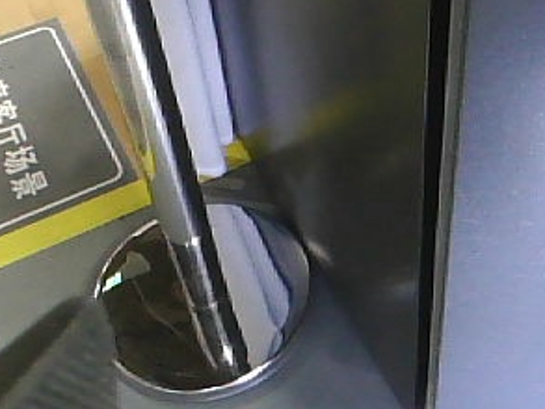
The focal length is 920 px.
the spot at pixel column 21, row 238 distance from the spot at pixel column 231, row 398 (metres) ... 0.43
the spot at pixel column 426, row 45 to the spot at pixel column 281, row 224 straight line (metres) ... 0.76
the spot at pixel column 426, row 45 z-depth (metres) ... 0.66
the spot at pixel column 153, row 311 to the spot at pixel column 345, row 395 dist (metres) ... 0.29
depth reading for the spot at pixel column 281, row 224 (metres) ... 1.39
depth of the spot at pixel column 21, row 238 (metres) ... 1.46
